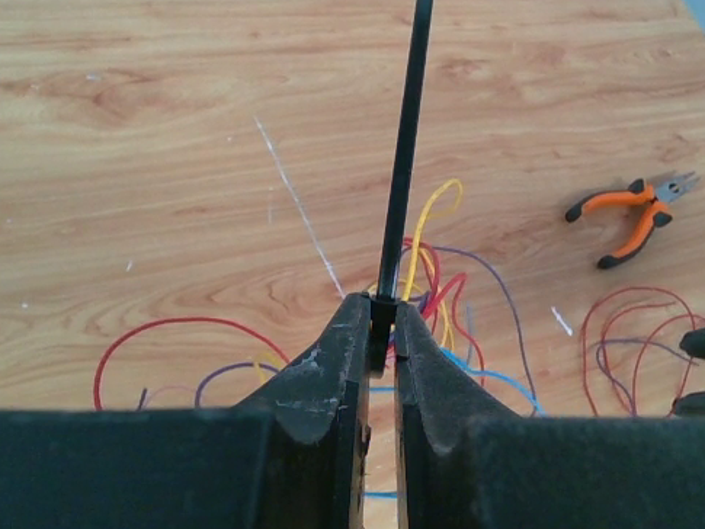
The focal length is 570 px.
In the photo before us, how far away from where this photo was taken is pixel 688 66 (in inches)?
24.39

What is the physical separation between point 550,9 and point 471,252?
33.5cm

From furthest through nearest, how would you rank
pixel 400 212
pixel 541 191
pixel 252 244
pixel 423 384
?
pixel 541 191 → pixel 252 244 → pixel 400 212 → pixel 423 384

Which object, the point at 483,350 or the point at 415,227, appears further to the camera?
the point at 415,227

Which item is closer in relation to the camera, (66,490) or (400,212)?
(66,490)

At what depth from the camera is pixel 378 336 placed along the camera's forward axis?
139mm

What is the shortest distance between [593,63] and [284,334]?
0.446m

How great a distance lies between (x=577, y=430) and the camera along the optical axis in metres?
0.034

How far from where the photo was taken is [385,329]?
13.8 cm

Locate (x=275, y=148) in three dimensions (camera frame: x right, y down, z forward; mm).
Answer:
(-61, -92, 450)

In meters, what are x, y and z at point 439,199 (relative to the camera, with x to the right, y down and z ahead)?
(0.072, -0.054, 0.465)

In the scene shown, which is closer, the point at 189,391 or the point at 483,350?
the point at 189,391

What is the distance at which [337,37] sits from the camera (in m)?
0.513

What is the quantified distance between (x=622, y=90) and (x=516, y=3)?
0.148m

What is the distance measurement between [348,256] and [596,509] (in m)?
0.395

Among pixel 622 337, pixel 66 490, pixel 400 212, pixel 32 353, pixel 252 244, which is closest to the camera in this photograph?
pixel 66 490

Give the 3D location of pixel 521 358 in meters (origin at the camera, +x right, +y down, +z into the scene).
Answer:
(0.127, 0.070, 0.422)

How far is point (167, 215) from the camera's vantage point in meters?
0.407

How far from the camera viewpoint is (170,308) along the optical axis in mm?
381

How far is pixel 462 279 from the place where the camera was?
43.8cm

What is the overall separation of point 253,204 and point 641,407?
334 millimetres

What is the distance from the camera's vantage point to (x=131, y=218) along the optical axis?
400mm

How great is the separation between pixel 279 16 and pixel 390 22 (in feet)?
0.350
